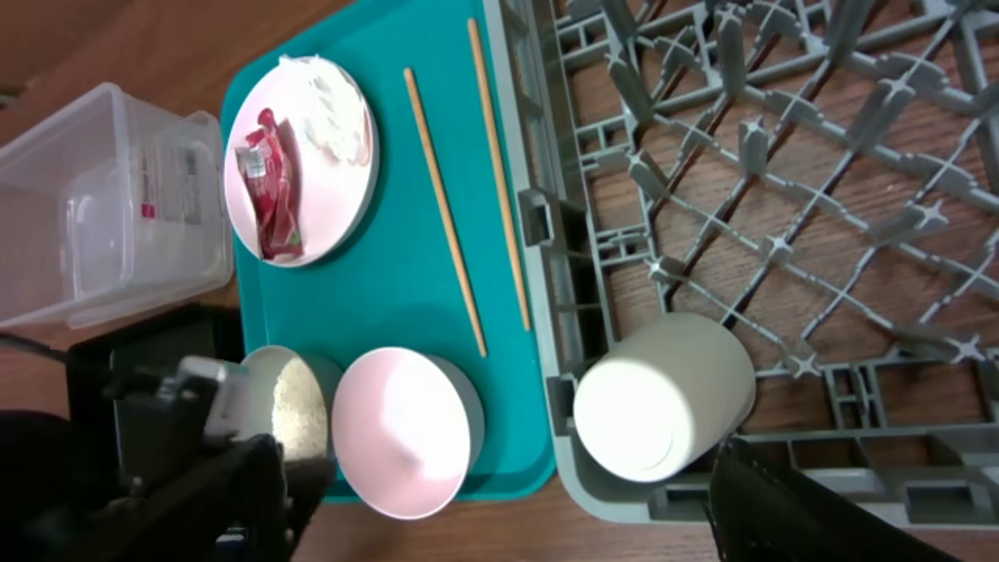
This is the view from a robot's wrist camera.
[request] Give me the width of the white cup, please. (Unit: mm)
[reply] 60
[request] Work out how far the white cup is from the camera's viewpoint. (Unit: mm)
[reply] 211
